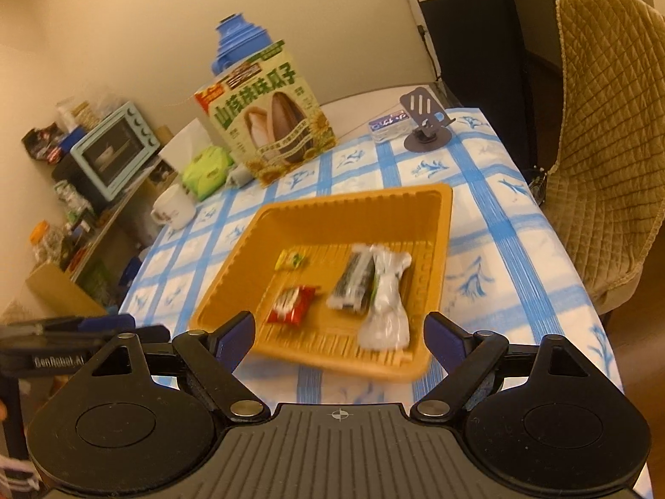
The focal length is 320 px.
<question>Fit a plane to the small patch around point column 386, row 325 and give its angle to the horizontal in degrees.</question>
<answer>8</answer>
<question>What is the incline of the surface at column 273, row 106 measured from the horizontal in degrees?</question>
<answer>90</answer>
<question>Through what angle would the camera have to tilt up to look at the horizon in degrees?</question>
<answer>40</answer>
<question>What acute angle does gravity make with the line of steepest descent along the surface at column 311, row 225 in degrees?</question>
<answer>15</answer>
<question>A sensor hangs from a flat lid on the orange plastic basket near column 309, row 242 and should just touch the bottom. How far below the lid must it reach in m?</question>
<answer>0.06</answer>
